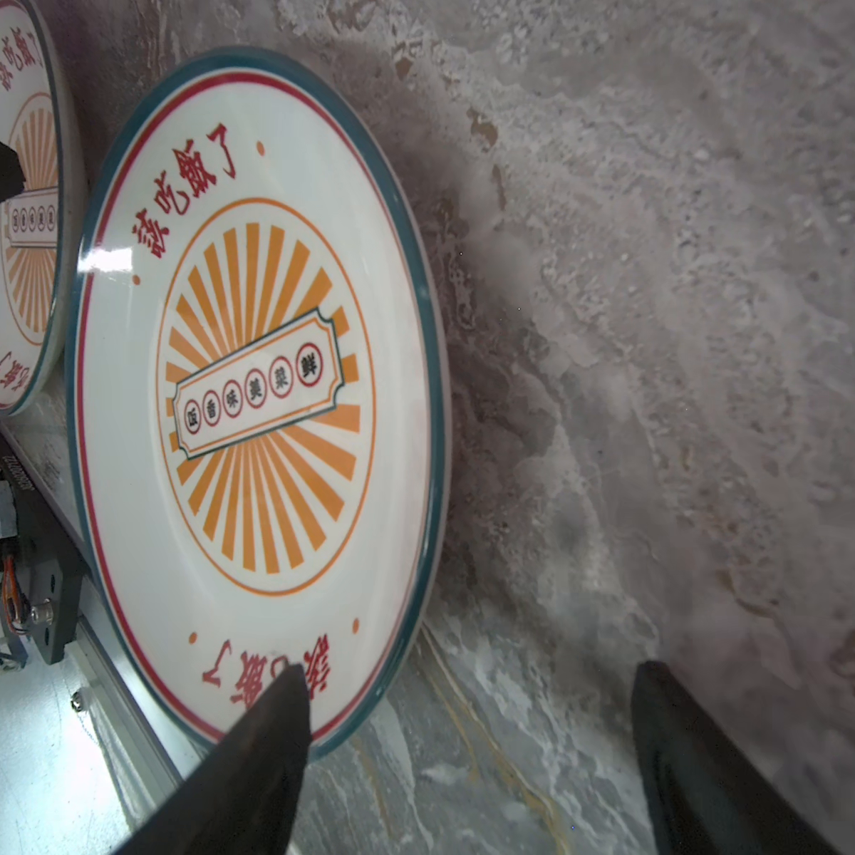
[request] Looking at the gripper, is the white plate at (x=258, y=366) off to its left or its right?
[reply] Left.
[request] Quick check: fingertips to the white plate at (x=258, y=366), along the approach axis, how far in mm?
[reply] 91 millimeters.
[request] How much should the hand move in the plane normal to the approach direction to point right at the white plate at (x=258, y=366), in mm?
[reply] Left by 69 millimeters and up by 29 millimeters.
